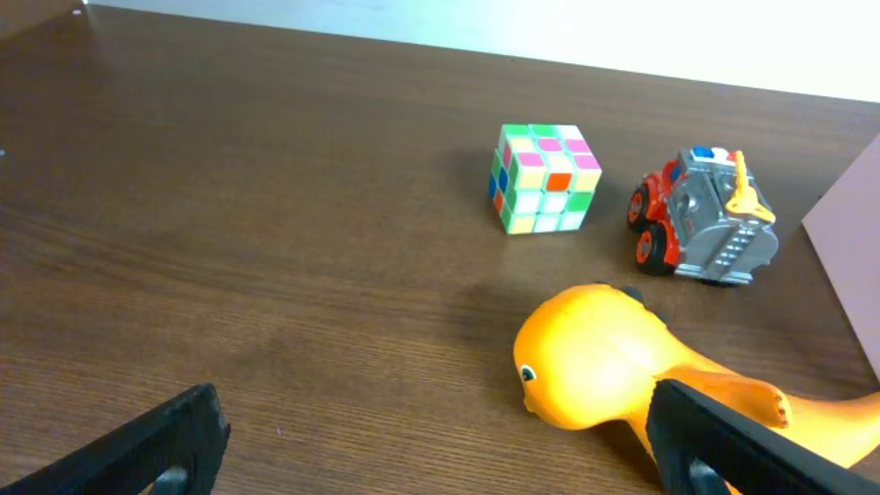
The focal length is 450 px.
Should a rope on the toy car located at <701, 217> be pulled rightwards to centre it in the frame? No
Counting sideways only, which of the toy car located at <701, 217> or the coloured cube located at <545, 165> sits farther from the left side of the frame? The toy car
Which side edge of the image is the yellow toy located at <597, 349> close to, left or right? Right
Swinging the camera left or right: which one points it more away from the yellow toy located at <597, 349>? Left
